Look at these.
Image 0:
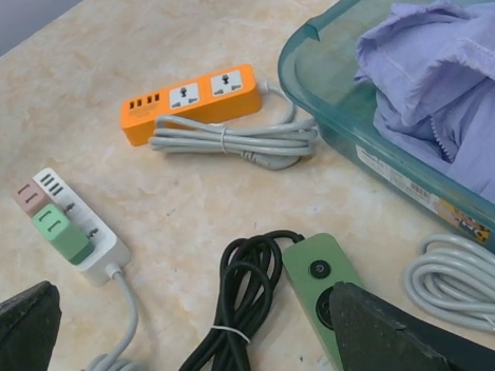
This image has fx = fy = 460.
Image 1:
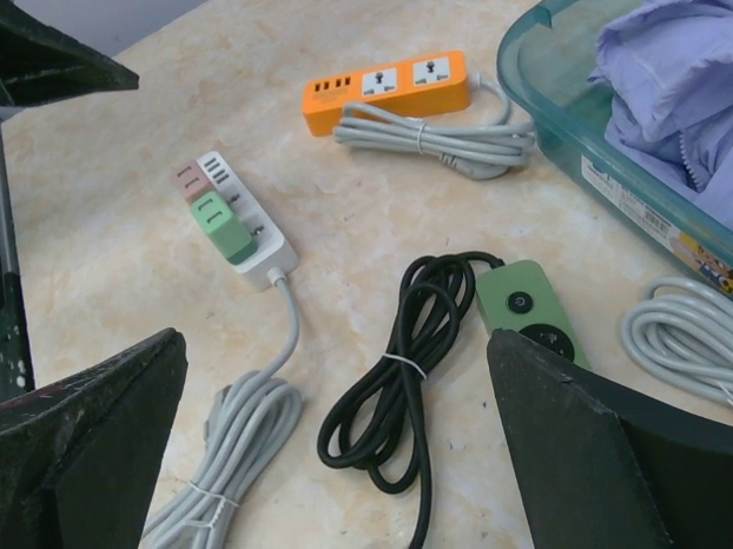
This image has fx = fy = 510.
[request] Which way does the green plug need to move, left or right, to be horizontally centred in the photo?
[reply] right
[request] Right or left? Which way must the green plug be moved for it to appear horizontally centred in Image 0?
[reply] right
